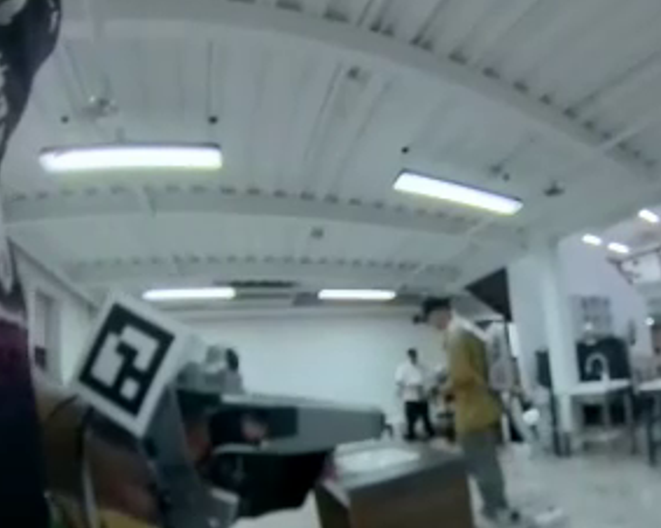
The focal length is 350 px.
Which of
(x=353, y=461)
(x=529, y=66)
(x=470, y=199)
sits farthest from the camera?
(x=470, y=199)

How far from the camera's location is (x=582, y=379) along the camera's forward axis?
309.2 centimetres

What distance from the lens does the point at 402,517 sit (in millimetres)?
953

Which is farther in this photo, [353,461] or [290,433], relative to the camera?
[353,461]

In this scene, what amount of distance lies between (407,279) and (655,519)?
4.615m

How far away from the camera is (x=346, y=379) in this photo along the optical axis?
18.968ft

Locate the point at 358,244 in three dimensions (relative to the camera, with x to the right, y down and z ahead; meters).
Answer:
(0.351, -0.258, 4.764)

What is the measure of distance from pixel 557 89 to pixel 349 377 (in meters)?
5.011

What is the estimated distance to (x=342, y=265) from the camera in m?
5.381

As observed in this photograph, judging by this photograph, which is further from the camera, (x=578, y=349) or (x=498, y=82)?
(x=578, y=349)

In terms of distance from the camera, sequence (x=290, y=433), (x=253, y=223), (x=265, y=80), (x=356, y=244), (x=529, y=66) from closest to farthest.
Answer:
(x=290, y=433) → (x=529, y=66) → (x=265, y=80) → (x=253, y=223) → (x=356, y=244)

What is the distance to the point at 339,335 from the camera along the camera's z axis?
6035 millimetres

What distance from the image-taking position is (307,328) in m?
6.056

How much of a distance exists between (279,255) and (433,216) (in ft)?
6.951

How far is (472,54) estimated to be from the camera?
196.4 centimetres

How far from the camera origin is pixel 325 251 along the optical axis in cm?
497.2

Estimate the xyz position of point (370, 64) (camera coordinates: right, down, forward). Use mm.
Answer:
(137, -1059, 1907)

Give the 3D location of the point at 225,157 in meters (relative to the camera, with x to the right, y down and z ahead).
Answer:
(-0.835, -0.829, 3.027)

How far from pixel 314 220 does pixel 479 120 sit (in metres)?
1.817

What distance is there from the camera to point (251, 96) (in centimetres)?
242.4

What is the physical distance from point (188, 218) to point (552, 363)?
167.19 inches

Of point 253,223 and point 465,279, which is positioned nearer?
point 253,223

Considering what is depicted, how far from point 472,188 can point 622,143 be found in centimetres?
137.7
